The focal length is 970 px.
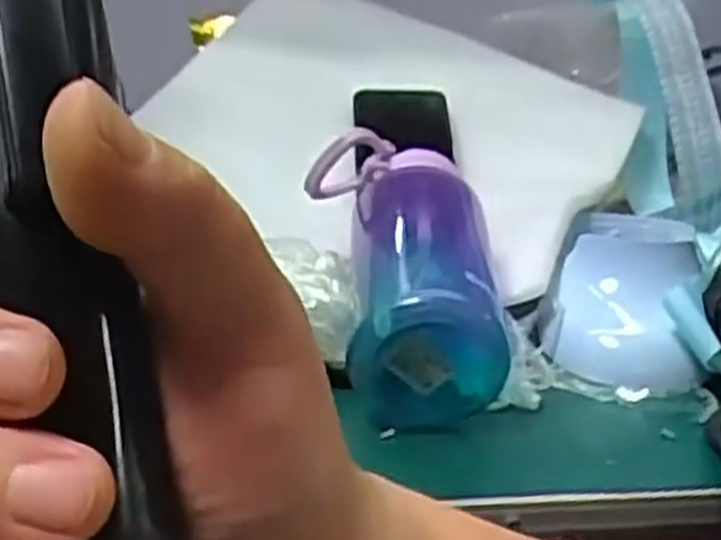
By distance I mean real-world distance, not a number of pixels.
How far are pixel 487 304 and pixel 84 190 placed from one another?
383 mm

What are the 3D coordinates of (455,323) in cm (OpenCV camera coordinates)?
(4.9, 2.7, 49.7)

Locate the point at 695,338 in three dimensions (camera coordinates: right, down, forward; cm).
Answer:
(20.6, 4.2, 59.0)

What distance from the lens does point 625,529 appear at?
485 millimetres

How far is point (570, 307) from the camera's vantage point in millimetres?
605

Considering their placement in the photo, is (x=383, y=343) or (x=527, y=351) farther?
(x=527, y=351)

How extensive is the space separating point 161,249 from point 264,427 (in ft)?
0.13

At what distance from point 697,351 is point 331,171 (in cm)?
25.6

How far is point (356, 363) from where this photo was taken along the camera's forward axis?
20.62 inches

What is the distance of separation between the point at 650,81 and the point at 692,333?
31.7cm

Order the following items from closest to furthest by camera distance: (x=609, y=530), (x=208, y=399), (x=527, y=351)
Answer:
1. (x=208, y=399)
2. (x=609, y=530)
3. (x=527, y=351)

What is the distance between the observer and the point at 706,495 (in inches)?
18.99

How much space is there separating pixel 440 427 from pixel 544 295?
0.13 meters

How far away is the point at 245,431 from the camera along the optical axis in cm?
17.6

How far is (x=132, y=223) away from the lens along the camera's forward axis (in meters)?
0.16

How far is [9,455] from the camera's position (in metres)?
0.15

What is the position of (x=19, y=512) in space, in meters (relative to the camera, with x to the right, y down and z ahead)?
(-0.051, 0.036, 0.148)

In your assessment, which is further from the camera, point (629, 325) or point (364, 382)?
point (629, 325)

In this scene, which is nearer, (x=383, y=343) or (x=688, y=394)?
(x=383, y=343)

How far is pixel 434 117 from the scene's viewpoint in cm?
91.1

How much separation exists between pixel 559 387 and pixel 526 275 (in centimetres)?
13.4

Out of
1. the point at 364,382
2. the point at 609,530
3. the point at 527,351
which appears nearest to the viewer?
the point at 609,530

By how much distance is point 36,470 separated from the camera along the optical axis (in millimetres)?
150
